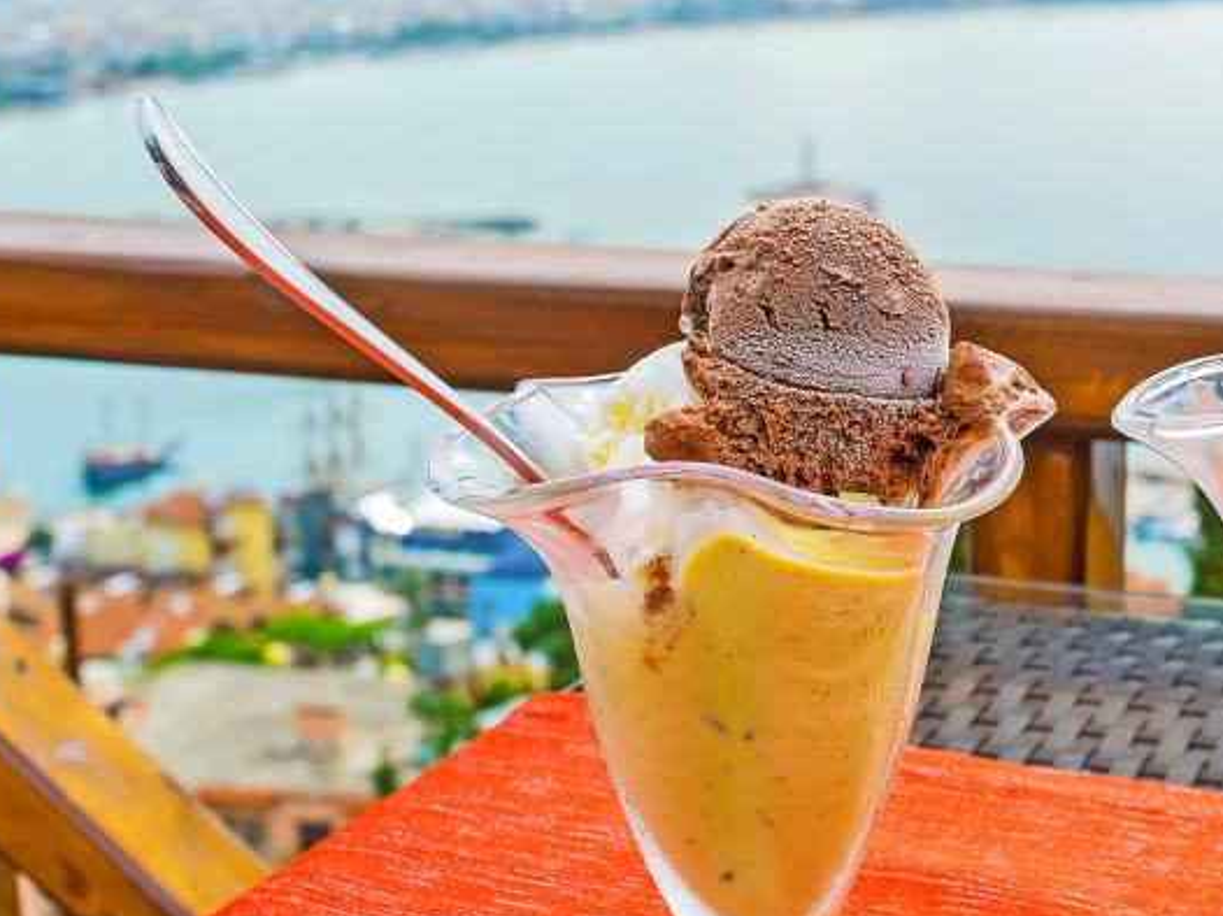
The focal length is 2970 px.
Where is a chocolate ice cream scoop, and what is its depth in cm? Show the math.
Location: (833, 359)
Endpoints: (684, 298), (1024, 428)
Apparent size = sqrt((1024 - 684)^2 + (428 - 298)^2) = 364 px
True size ≈ 6.3 cm
Depth = focal length * true size / apparent size = 2970 * 6.3 / 364 = 51.4 cm
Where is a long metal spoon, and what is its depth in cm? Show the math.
Location: (303, 280)
Endpoints: (136, 112), (535, 480)
Apparent size = sqrt((535 - 136)^2 + (480 - 112)^2) = 543 px
True size ≈ 9.1 cm
Depth = focal length * true size / apparent size = 2970 * 9.1 / 543 = 49.8 cm
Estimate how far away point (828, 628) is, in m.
0.502
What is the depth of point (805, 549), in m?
0.494
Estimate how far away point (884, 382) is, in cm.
52.1
